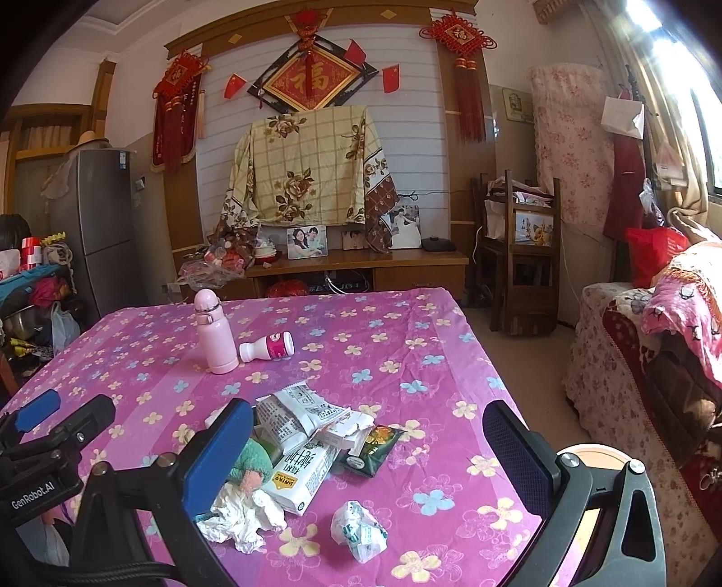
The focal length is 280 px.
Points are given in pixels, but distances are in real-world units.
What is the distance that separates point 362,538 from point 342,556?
41mm

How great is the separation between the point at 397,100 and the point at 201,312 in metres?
1.743

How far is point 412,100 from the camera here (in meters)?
1.362

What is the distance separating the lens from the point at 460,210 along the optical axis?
1.659m

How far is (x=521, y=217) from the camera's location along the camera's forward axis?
123.9cm

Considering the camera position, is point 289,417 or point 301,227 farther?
point 301,227

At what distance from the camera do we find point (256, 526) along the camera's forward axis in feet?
0.675

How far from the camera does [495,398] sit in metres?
0.393

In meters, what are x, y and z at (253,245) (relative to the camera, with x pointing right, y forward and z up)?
(-0.691, 1.571, 0.448)

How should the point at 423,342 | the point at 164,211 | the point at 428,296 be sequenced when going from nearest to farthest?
1. the point at 423,342
2. the point at 428,296
3. the point at 164,211

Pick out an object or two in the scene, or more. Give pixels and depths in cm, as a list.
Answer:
- dark green packet (372, 449): 30.7 cm
- crumpled wad (359, 531): 19.9 cm
- milk carton (298, 474): 25.3 cm
- pink bottle (215, 334): 46.7 cm

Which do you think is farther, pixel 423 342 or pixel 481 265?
pixel 481 265

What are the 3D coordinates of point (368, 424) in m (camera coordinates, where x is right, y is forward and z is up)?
(0.003, 0.303, -0.122)

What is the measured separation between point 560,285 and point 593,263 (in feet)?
0.882

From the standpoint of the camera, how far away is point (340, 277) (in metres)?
1.610

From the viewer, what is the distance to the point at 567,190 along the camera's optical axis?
118.7 centimetres

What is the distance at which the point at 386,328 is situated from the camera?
644 millimetres

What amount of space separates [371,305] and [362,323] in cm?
12.5
